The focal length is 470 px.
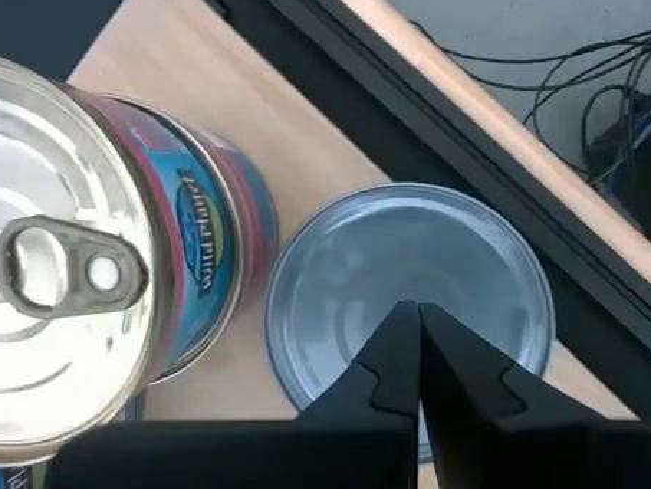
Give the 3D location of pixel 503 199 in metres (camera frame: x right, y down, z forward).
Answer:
(0.070, -0.018, 0.176)

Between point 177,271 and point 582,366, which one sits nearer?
point 177,271

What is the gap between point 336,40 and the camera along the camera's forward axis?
18.0cm

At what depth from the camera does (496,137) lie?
0.176m

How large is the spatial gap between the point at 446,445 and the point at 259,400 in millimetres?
119

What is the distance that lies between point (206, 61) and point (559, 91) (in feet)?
2.909

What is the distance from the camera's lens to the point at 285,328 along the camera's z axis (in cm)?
13.3

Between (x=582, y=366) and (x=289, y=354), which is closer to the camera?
(x=289, y=354)

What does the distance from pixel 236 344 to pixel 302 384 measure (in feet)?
0.180

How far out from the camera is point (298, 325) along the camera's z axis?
134 millimetres

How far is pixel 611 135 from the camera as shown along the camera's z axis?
76.5cm

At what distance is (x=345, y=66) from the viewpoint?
0.585ft

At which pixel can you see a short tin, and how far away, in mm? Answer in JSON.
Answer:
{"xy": [404, 252], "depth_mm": 132}

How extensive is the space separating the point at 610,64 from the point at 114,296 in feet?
3.101

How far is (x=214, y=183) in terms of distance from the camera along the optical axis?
127 mm

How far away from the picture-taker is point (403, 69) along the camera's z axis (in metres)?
0.177

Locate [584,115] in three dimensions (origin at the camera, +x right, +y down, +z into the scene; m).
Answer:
(0.500, -0.249, 0.848)

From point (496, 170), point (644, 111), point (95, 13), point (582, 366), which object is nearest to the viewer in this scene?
point (582, 366)
